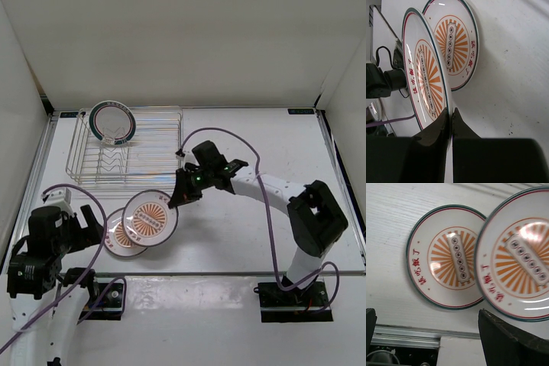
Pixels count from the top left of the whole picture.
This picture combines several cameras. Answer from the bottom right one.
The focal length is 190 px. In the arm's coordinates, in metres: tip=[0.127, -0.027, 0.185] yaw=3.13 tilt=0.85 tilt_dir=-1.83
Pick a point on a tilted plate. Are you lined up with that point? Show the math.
Tilted plate: pixel (533, 255)
Going straight down, the gripper lands at: (402, 295)
Offset right in the image ≈ 0.168 m
Offset up in the image ≈ 0.062 m
Image right, in the arm's axes = (cos(yaw), sin(yaw)) = (cos(3.13), sin(3.13)) = (-1.000, 0.012)
Image up, in the arm's axes = (-sin(yaw), cos(yaw)) = (-0.012, -1.000)
Move = offset right · image right + offset up · image up = 0.168 · (-1.000, 0.012) + 0.062 · (-0.012, -1.000) = (-0.169, -0.060) m
Goal = tip + move = (0.127, -0.027) + (-0.169, -0.060) = (-0.042, -0.087) m
Distance to move = √((-0.169)² + (-0.060)²) = 0.179 m
Lined up (within 0.02 m)? 0.179 ≥ 0.02, so no
